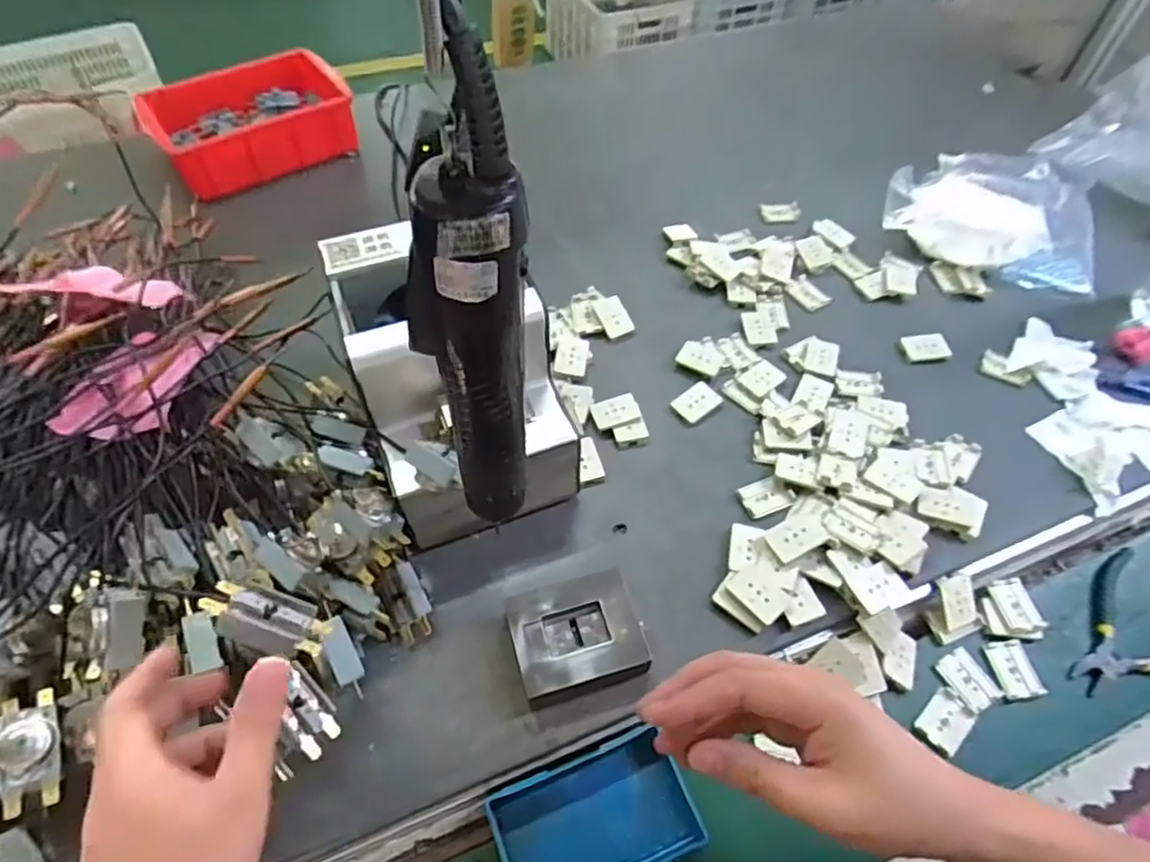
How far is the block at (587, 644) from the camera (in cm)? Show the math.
Edge pixels: (515, 655), (637, 618)
Real size ≈ 8.4 cm
Apparent size = sqrt((637 - 515)^2 + (655 - 618)^2) = 127 px
Focal length ≈ 650 px
Distance = focal length * real size / apparent size = 650 * 8.4 / 127 = 43.0 cm
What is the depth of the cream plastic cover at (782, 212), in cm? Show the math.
Edge pixels: (759, 214), (801, 211)
Real size ≈ 4.5 cm
Apparent size = sqrt((801 - 759)^2 + (214 - 211)^2) = 42 px
Distance = focal length * real size / apparent size = 650 * 4.5 / 42 = 69.6 cm
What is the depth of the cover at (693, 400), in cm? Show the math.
Edge pixels: (679, 416), (714, 390)
Real size ≈ 3.7 cm
Apparent size = sqrt((714 - 679)^2 + (416 - 390)^2) = 44 px
Distance = focal length * real size / apparent size = 650 * 3.7 / 44 = 54.7 cm
